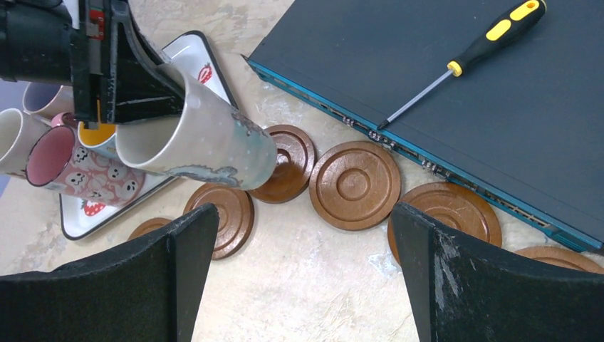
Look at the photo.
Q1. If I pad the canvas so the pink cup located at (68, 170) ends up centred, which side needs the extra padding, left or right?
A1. left

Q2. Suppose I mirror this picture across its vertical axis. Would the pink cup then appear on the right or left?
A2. right

